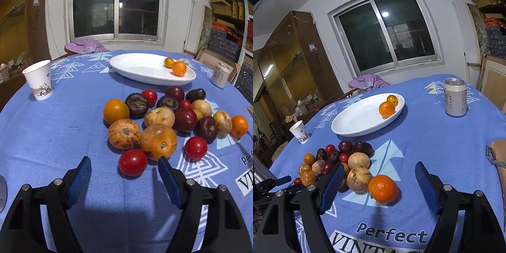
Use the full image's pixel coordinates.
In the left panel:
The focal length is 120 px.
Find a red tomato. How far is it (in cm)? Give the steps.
Position in the image: (133, 162)
Endpoints: (118, 162), (147, 162)
Size in pixels = 147 - 118 = 29 px
True size: about 3.0 cm
Distance = focal length * true size / size in pixels = 120 * 3.0 / 29 = 12.4 cm
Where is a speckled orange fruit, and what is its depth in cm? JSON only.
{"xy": [158, 141], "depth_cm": 12.4}
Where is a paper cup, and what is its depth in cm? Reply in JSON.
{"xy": [39, 80], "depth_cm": 19.9}
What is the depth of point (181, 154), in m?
0.148
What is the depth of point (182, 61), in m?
0.469
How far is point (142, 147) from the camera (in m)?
0.131
